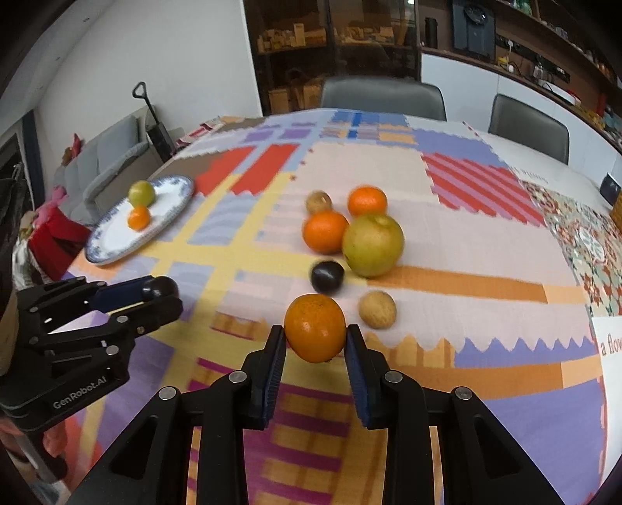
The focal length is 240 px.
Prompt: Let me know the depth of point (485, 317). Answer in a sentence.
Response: Point (485, 317) lies at roughly 15.5 centimetres from the camera.

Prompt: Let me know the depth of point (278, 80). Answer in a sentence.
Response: Point (278, 80) lies at roughly 103.9 centimetres from the camera.

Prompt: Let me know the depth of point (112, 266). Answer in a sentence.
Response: Point (112, 266) lies at roughly 23.8 centimetres from the camera.

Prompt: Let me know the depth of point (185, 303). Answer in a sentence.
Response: Point (185, 303) lies at roughly 19.2 centimetres from the camera.

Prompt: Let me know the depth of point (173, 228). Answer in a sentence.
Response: Point (173, 228) lies at roughly 26.9 centimetres from the camera.

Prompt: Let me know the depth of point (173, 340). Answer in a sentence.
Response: Point (173, 340) lies at roughly 16.8 centimetres from the camera.

